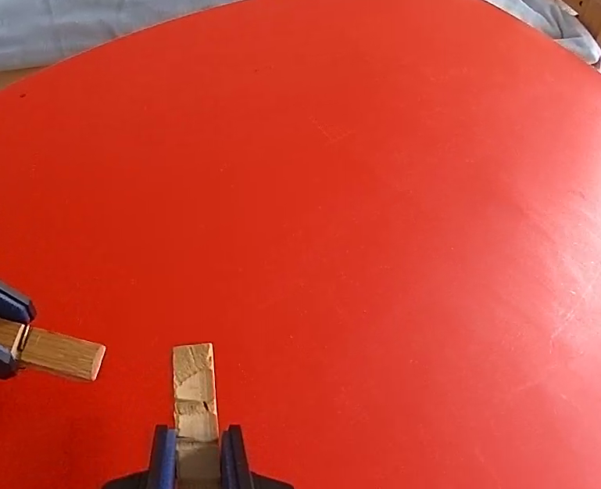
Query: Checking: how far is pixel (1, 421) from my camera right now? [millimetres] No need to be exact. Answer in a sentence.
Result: The camera sees pixel (1, 421) at a depth of 131 mm.
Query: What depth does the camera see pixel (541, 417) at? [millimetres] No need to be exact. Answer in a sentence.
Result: The estimated depth of pixel (541, 417) from the camera is 173 mm.
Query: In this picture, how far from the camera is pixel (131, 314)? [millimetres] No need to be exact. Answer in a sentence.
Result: The image puts pixel (131, 314) at a depth of 168 mm.
